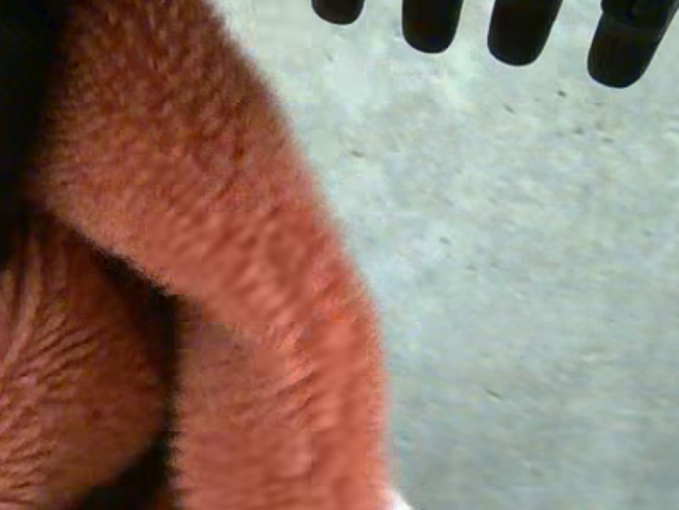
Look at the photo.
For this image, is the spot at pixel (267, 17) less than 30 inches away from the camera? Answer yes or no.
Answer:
yes
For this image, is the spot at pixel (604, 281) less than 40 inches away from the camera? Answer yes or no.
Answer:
yes
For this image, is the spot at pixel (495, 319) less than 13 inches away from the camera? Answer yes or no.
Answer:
no
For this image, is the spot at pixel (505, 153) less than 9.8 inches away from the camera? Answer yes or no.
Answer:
no
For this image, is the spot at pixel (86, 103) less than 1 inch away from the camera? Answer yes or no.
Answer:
no
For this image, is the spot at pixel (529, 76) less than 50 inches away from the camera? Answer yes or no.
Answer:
yes
